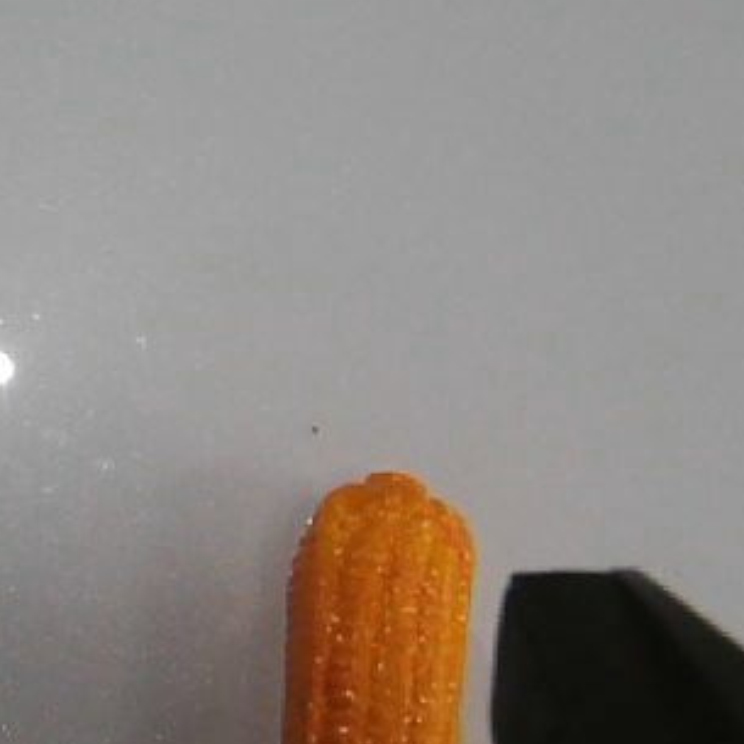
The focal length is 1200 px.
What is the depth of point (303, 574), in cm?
30.4
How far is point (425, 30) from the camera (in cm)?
45.8
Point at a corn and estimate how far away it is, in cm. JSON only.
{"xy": [386, 559], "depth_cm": 29.8}
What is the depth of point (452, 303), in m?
0.391
